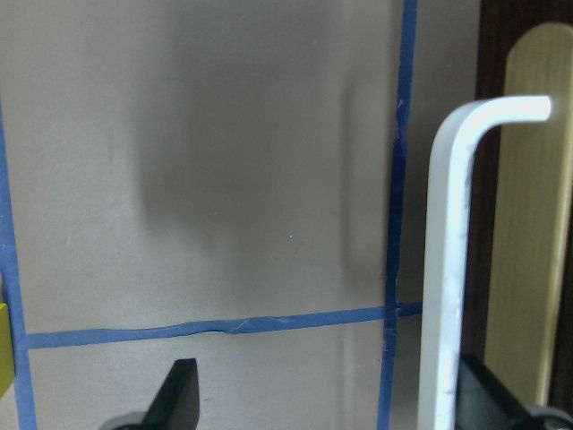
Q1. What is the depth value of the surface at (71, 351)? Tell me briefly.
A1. The camera sees the surface at (71, 351) at a depth of 258 millimetres.

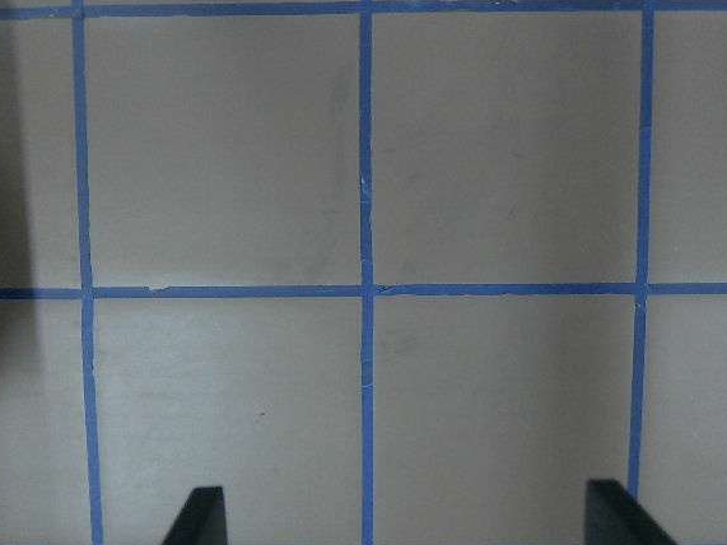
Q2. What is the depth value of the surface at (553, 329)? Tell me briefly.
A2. The camera sees the surface at (553, 329) at a depth of 518 millimetres.

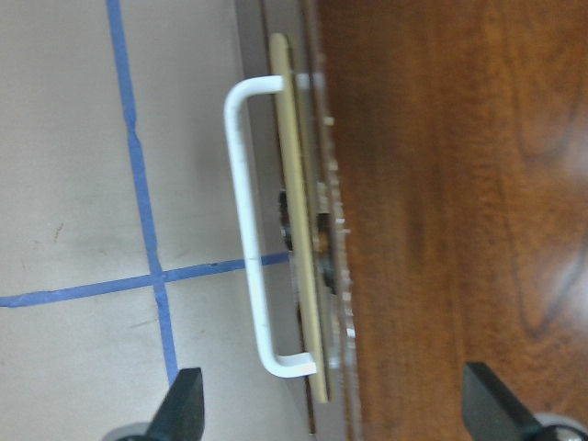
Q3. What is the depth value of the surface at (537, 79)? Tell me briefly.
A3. The camera sees the surface at (537, 79) at a depth of 193 millimetres.

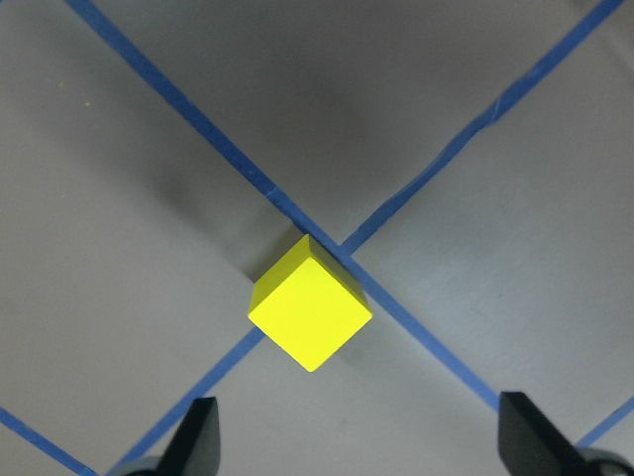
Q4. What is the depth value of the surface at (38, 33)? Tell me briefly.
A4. The camera sees the surface at (38, 33) at a depth of 253 millimetres.

